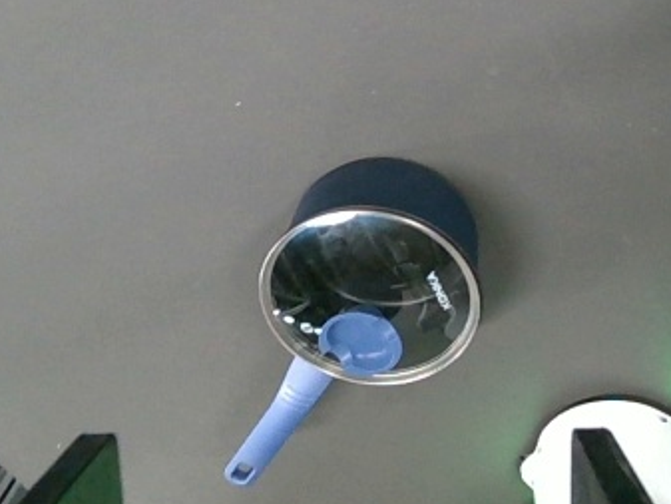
Is the saucepan at [371, 277] on the gripper's line, within 1.9 centimetres?
no

Advance the TCP 18 centimetres along its approach direction: would it remain short of the saucepan at [371, 277]?
yes

